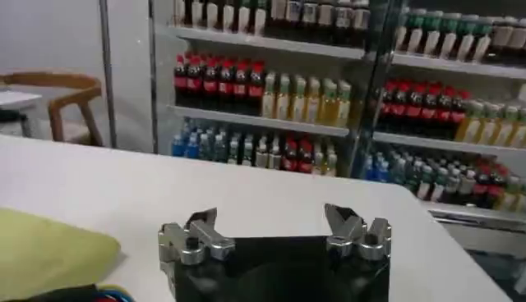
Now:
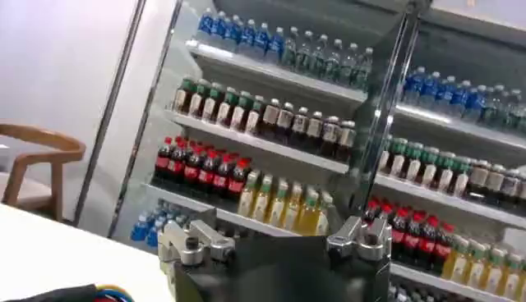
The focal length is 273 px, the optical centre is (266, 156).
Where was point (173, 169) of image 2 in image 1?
[192, 86]
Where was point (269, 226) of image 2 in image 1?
[293, 122]
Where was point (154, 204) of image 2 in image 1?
[184, 123]
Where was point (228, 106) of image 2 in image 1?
[232, 8]
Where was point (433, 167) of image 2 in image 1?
[453, 35]
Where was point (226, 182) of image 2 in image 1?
[246, 89]
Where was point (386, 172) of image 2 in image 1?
[403, 50]
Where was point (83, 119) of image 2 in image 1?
[83, 52]
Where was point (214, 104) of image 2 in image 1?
[217, 9]
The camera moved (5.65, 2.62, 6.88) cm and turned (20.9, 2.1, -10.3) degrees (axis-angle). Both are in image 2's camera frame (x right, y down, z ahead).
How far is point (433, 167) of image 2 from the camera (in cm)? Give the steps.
In image 1: (453, 35)
Lens distortion: small
With the camera's turn undone = (453, 35) rotated by (-20.9, -2.1, 10.3) degrees = (436, 173)
Parallax in y = 173 − 167 = 6 px, too small to triangulate
Depth ≈ 122.0 cm
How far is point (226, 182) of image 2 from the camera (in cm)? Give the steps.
In image 1: (246, 89)
Lens distortion: small
With the camera's turn undone = (246, 89) rotated by (-20.9, -2.1, 10.3) degrees = (240, 186)
Parallax in x = 240 − 226 = 14 px
Pixels from centre = 240 − 266 = -26 px
Depth = (focal length × move right − pixels from centre × move ahead) ÷ parallax = (273 × 5.65 − (-26) × 6.88) ÷ 14 = (1542.45 − (-178.88)) ÷ 14 = 1721.33 ÷ 14 = 123.0 cm
